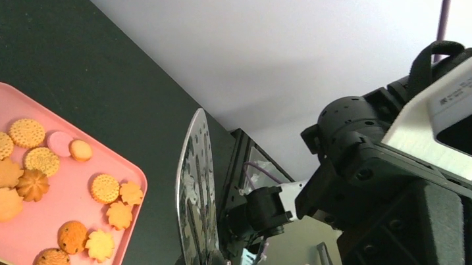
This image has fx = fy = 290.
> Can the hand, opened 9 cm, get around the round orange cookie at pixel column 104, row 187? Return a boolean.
true
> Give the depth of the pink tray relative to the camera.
34.9 cm
